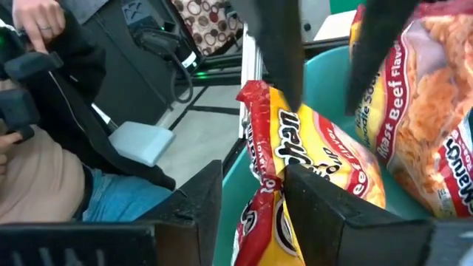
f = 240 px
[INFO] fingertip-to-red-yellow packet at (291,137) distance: 2.2 centimeters.
